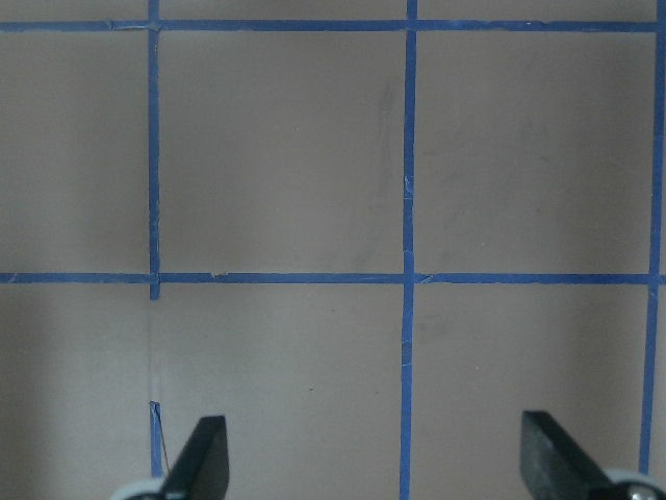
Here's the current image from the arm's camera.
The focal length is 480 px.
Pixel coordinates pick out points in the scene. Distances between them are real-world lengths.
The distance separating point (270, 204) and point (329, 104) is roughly 11.1 centimetres.
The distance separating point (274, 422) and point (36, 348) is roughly 24.5 centimetres.
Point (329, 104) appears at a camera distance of 45.9 centimetres.
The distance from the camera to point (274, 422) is 47.6 centimetres.
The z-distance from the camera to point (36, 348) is 47.1 centimetres.
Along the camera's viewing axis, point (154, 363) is 47.2 centimetres out.
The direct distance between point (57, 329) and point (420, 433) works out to 37.2 centimetres.
